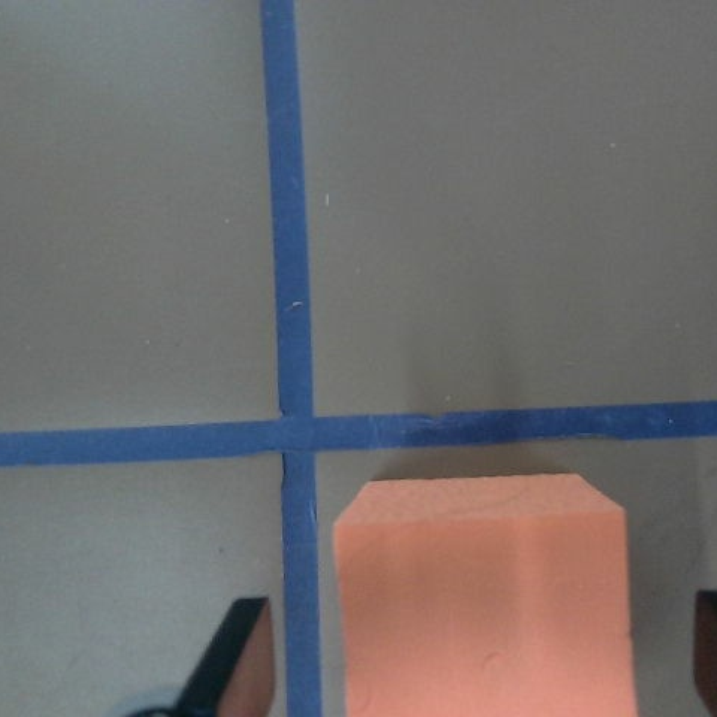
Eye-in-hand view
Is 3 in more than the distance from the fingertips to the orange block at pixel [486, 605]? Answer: yes
